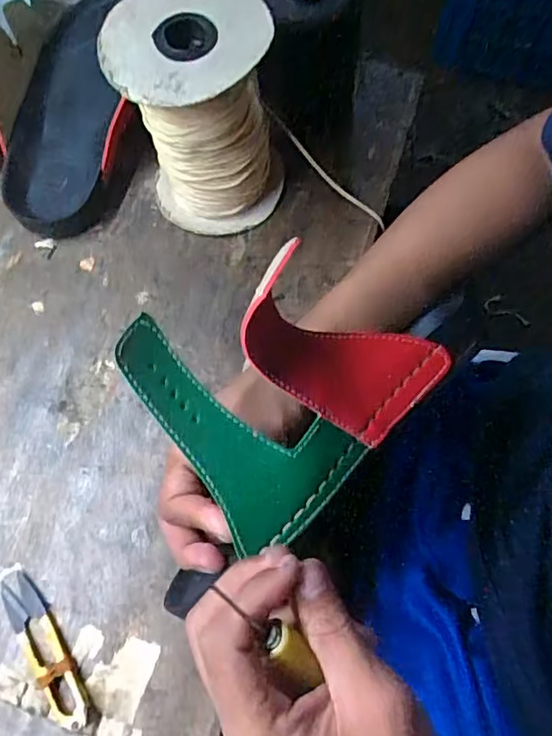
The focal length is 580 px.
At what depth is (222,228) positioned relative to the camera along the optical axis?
453mm

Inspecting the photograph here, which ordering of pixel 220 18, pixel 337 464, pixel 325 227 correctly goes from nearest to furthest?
pixel 337 464, pixel 220 18, pixel 325 227

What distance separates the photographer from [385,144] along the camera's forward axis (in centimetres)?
47.8

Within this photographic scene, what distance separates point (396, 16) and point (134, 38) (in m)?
0.181

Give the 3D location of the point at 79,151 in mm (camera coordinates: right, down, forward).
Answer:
(-162, -179, 476)

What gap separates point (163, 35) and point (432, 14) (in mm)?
189

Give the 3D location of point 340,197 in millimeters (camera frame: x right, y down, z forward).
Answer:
(51, -133, 451)

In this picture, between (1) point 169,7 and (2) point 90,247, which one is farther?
(2) point 90,247

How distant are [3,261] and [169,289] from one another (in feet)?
0.450

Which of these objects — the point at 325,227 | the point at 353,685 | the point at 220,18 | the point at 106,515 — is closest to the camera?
the point at 353,685

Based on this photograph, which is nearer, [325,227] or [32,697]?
[32,697]

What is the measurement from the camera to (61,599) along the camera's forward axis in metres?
0.377

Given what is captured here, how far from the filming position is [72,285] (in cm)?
45.0

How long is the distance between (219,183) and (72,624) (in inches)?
12.38

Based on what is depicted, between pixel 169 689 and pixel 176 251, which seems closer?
pixel 169 689

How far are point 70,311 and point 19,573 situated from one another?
191 millimetres

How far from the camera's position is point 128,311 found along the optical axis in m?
0.443

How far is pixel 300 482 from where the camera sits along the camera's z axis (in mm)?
295

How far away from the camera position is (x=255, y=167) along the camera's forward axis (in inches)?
16.36

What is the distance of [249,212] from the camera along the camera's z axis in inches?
17.82

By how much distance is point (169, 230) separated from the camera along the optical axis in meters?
0.458

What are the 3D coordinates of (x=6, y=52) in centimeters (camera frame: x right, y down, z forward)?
(-21.3, -24.9, 45.6)

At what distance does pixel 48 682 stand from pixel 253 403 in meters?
0.213
